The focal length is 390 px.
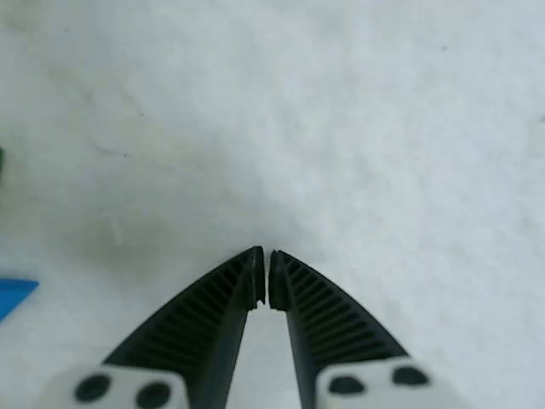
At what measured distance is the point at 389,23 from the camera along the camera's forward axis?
0.10 meters

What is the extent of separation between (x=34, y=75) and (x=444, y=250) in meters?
0.13

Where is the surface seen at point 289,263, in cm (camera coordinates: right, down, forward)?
(0.6, 1.9, 11.5)

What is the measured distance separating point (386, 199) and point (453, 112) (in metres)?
0.03

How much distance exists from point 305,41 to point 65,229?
92mm

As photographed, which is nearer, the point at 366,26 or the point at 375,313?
the point at 366,26

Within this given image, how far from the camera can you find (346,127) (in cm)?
10.7

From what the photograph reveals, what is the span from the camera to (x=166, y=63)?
0.337 ft

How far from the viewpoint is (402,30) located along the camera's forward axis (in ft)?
0.32

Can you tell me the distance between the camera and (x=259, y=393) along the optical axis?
0.15 meters

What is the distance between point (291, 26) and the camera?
3.85 inches

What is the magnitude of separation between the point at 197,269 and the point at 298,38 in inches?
2.99

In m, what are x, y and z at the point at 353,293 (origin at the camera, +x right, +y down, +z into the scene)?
(0.028, 0.031, 0.127)

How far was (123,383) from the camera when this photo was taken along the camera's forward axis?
0.231 feet

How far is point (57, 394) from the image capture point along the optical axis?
0.07 metres

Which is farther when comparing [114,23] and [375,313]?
[375,313]

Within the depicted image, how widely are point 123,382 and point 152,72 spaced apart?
75 millimetres

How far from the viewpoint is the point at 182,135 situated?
0.360ft

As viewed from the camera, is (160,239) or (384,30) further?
(160,239)

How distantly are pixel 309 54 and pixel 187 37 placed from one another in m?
0.03

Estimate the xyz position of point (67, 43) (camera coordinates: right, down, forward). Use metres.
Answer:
(-0.052, -0.041, 0.102)
